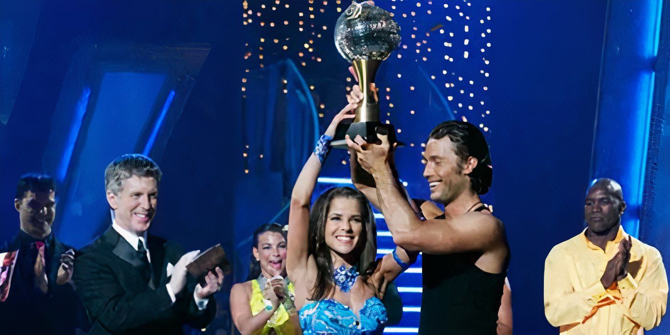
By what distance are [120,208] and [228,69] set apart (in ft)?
7.13

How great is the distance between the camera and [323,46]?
10648 millimetres

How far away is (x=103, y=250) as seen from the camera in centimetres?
784

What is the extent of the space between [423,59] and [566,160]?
1.22 meters

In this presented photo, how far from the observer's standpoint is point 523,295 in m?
10.9

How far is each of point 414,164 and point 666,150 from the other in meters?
1.73

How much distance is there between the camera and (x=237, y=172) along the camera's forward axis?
10.2 m

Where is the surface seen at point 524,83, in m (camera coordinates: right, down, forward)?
(1.29, -0.57, 10.94)

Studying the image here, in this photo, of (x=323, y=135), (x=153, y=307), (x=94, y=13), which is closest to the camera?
(x=323, y=135)

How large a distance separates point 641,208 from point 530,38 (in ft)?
4.56

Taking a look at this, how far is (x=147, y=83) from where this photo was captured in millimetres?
10312

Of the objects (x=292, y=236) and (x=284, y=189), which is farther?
(x=284, y=189)

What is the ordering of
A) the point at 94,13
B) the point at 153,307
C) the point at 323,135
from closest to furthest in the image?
the point at 323,135, the point at 153,307, the point at 94,13

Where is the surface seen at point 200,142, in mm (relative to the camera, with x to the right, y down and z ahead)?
(-855, -156, 10180)

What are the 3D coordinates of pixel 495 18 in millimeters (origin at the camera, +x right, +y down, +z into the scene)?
(1103, -1021, 11016)

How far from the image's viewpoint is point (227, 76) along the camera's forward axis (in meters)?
10.3

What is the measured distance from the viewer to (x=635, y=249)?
381 inches

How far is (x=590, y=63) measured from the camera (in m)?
11.1

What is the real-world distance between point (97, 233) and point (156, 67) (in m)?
1.13

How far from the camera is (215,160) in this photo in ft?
33.4

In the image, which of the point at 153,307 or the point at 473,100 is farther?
the point at 473,100

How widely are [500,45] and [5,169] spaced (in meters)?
3.45
